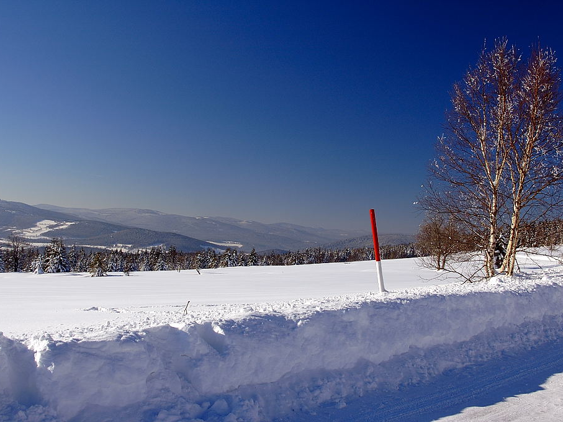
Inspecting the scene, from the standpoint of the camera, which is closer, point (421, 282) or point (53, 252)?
point (421, 282)

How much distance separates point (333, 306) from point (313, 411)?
53.2 inches

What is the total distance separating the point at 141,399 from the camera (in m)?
3.03

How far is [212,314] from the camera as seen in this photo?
4.39 metres

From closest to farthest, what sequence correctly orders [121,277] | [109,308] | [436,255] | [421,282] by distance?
[109,308]
[421,282]
[436,255]
[121,277]

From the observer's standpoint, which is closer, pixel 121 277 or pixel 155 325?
pixel 155 325

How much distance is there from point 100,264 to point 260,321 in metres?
37.3

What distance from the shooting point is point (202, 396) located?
3276 mm

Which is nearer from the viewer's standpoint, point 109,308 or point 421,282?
point 109,308

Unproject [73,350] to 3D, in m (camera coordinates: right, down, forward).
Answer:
(-1.63, 1.09, 2.93)

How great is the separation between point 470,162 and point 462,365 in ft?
25.5

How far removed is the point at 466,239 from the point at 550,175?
108 inches

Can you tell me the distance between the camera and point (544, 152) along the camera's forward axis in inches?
394

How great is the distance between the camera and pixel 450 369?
453 cm

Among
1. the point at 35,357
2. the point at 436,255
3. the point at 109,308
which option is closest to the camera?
the point at 35,357

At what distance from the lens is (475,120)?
10.8 m

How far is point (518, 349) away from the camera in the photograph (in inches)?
206

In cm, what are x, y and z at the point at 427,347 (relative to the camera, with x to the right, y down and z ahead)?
(193, 181, 483)

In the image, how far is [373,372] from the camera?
418 cm

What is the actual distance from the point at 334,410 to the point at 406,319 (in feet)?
5.82

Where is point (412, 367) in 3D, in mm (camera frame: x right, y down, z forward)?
(1574, 1876, 4406)

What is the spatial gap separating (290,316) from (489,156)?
9.23 m

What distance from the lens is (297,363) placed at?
12.6 feet
